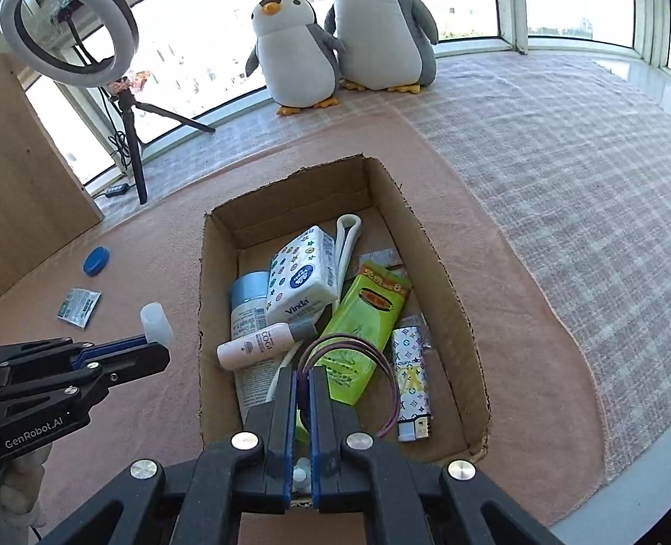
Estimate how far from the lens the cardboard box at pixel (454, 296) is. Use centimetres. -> 19.1 centimetres
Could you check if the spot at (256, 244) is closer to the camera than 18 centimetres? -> No
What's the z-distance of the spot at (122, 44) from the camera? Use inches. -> 10.6 inches
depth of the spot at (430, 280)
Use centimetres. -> 22.7 centimetres
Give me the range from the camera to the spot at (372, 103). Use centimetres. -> 47.7 centimetres
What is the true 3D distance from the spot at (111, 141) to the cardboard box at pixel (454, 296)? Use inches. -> 23.8 inches
